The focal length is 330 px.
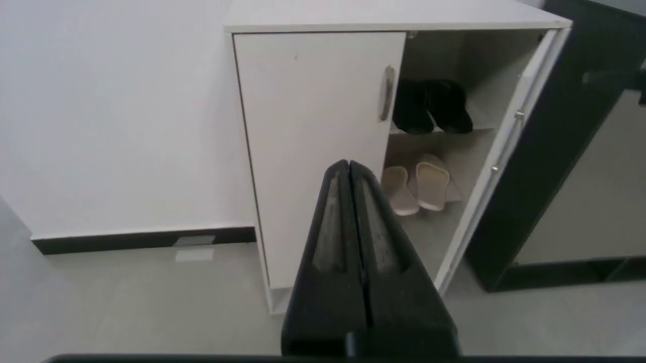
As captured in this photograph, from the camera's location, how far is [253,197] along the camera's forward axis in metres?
0.627

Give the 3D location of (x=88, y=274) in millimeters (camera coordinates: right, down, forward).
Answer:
(-681, 261, 950)

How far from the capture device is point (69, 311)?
0.875 meters

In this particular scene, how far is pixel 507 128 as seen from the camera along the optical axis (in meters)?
0.626

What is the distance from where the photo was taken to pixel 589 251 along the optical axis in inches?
36.54

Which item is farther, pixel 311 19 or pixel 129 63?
pixel 129 63

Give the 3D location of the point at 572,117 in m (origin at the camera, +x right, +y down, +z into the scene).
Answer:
(0.515, -0.140, 0.667)

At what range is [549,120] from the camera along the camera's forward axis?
72.6 cm

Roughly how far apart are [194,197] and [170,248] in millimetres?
218

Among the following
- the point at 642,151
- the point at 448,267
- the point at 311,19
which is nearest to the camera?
the point at 311,19

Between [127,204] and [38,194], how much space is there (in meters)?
0.211

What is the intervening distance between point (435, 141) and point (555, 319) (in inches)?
24.95

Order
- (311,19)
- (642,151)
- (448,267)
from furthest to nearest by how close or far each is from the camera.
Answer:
(448,267)
(642,151)
(311,19)

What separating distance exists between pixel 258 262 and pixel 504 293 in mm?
760

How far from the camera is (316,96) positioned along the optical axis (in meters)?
0.521

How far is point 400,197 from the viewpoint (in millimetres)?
773

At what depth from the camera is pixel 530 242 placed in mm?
852

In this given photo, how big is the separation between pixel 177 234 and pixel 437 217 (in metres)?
0.779

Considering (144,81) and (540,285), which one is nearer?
(144,81)

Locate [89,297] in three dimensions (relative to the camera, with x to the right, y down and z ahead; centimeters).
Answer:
(-64.5, 31.2, 90.4)

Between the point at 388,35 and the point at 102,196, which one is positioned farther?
the point at 102,196

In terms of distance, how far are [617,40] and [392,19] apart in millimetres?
430

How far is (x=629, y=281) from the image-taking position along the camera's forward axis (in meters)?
1.045
